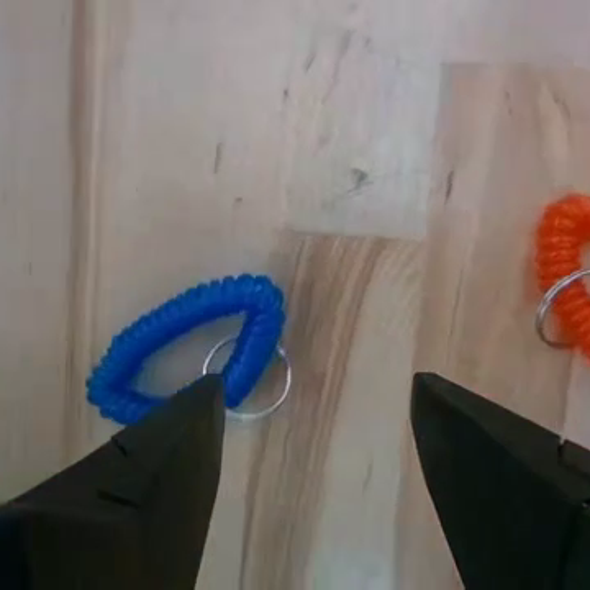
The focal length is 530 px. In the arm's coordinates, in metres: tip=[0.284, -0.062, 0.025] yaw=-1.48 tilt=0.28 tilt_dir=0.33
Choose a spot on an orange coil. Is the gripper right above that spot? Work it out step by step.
Orange coil: at (584, 218)
Where the gripper would land: (320, 360)
Offset right in the picture ≈ 0.066 m
Offset up in the picture ≈ 0.037 m
Picture right, in the arm's axes = (cos(yaw), sin(yaw)) = (cos(-1.48), sin(-1.48)) = (0.091, -0.996)
Picture up, in the arm's axes = (-sin(yaw), cos(yaw)) = (0.996, 0.091)
Move = offset right · picture right + offset up · picture up = 0.066 · (0.091, -0.996) + 0.037 · (0.996, 0.091) = (0.043, -0.062) m
Goal = tip + move = (0.284, -0.062) + (0.043, -0.062) = (0.327, -0.124) m
Length of the move = √(0.043² + (-0.062)²) = 0.075 m
Lined up (within 0.02 m)? 0.075 ≥ 0.02, so no
